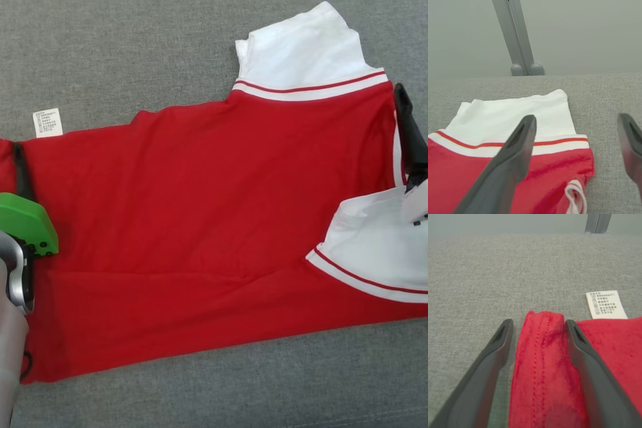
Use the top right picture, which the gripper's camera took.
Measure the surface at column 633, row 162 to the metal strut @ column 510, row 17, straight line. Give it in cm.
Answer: 57.3
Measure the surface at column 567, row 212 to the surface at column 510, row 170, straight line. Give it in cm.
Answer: 8.1
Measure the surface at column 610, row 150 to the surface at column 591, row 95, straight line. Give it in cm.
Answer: 9.1
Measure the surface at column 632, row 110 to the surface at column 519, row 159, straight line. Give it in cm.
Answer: 17.1
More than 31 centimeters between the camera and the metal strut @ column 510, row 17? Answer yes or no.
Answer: yes
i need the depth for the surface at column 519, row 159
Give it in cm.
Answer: 8.5
